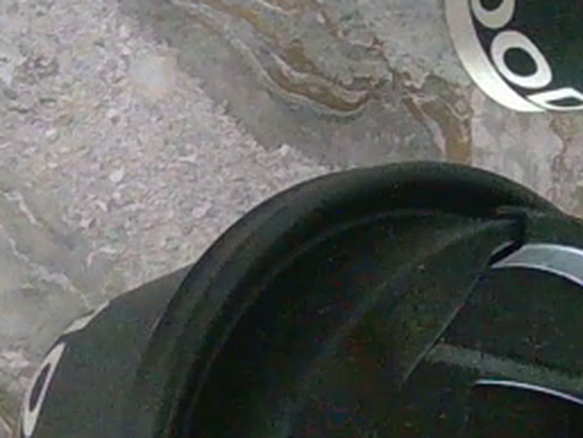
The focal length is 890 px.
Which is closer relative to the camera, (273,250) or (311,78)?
(273,250)

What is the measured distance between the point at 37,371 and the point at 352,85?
0.384ft

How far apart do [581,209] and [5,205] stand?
18.6 centimetres

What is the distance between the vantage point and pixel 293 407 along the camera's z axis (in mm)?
91

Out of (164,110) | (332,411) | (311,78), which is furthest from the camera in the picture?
(311,78)

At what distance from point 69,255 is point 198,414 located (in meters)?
0.11

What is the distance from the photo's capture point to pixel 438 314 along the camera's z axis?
9.7 cm

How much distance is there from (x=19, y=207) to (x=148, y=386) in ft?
0.37

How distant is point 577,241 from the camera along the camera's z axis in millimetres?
108

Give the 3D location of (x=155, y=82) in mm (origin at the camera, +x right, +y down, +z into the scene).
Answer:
(-33, -33, 221)

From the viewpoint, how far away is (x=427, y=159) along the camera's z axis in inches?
10.34

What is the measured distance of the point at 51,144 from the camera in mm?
205

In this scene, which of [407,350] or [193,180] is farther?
[193,180]

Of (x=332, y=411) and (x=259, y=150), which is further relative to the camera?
(x=259, y=150)

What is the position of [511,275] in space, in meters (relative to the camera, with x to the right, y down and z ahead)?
(0.026, 0.007, 0.106)

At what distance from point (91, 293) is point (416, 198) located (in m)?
0.11

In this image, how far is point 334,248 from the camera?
0.351 feet

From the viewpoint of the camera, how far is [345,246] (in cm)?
10.6

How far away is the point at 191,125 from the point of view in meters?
0.22

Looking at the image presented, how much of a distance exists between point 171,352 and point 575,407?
0.05 metres

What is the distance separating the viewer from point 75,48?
0.694ft

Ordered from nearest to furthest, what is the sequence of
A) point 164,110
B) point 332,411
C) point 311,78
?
point 332,411 < point 164,110 < point 311,78

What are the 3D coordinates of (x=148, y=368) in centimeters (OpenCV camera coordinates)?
(-1.6, 1.7, 9.8)
